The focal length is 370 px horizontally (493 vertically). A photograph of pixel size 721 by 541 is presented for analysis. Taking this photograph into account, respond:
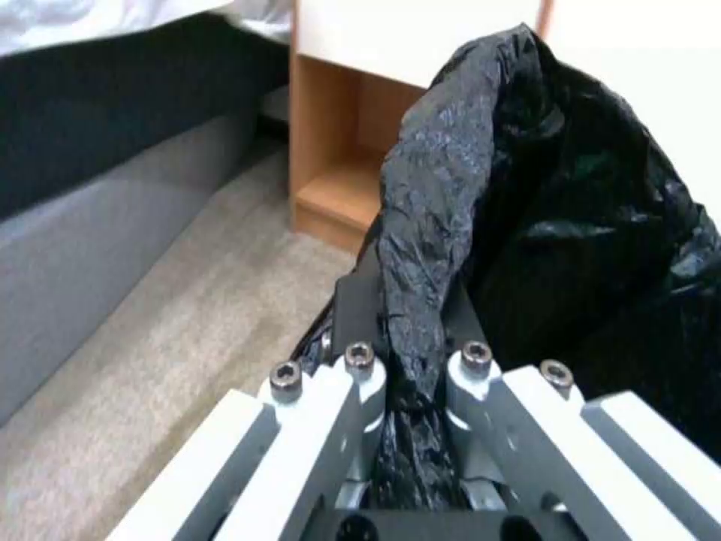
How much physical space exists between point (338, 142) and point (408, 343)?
0.805 meters

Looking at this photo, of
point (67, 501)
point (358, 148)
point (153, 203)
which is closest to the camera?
point (67, 501)

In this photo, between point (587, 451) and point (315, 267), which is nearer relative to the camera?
point (587, 451)

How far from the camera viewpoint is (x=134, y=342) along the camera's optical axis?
53.6cm

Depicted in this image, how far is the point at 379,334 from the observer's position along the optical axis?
3.95 inches

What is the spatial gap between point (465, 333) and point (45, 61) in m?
0.470

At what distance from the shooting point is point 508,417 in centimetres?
7.9

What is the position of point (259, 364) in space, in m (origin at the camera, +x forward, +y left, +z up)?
(0.539, 0.148, -0.107)

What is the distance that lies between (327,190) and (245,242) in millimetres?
184

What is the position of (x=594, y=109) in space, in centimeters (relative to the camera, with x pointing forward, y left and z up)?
(16.0, -10.3, 5.2)

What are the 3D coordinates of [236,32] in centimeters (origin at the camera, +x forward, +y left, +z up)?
(60.7, 20.6, 29.4)

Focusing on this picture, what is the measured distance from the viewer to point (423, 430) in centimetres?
9.0

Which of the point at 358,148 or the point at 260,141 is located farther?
the point at 260,141

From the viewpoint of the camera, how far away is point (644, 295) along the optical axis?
0.188 metres

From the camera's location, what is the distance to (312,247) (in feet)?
2.459

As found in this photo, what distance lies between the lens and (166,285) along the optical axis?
0.622 metres

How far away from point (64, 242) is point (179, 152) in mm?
253

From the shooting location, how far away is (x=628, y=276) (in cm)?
18.7

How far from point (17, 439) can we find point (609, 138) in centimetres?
60.6

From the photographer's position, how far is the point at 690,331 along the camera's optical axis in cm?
18.2

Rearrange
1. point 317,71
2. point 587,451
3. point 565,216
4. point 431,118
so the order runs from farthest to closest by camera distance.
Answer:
point 317,71 > point 565,216 > point 431,118 > point 587,451

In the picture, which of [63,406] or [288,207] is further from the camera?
[288,207]
